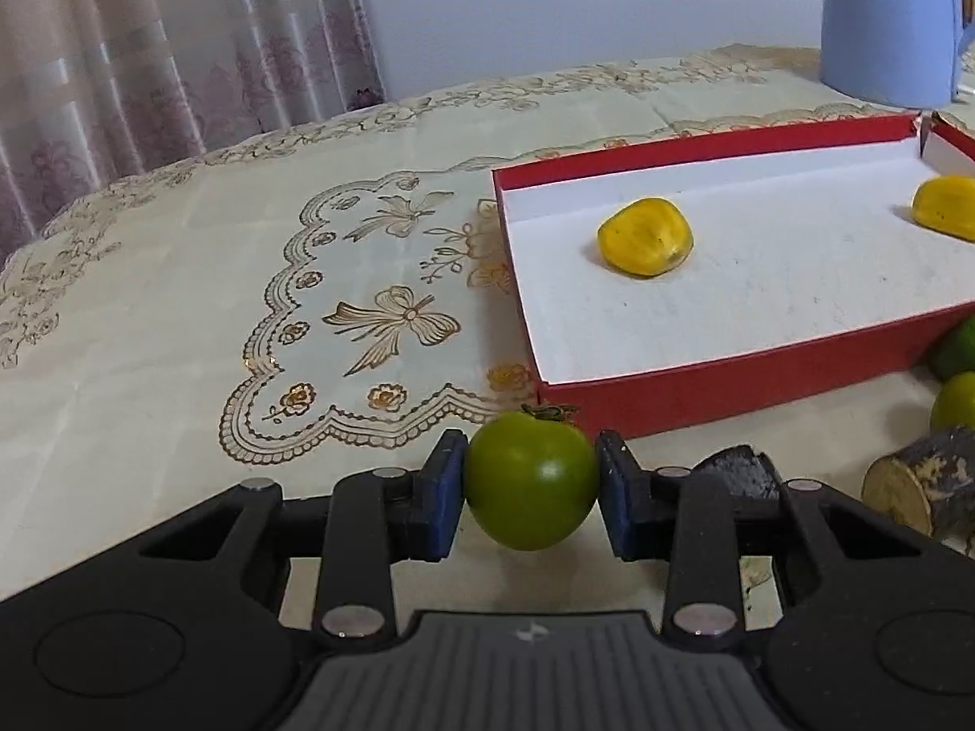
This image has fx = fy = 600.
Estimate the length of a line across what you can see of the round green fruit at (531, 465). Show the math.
True size: about 3.4 cm
Edges: (531, 407), (531, 551)
Size in the image = 551 - 407 = 144 px
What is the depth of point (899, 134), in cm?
36.2
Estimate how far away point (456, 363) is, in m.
0.262
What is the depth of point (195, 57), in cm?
84.2
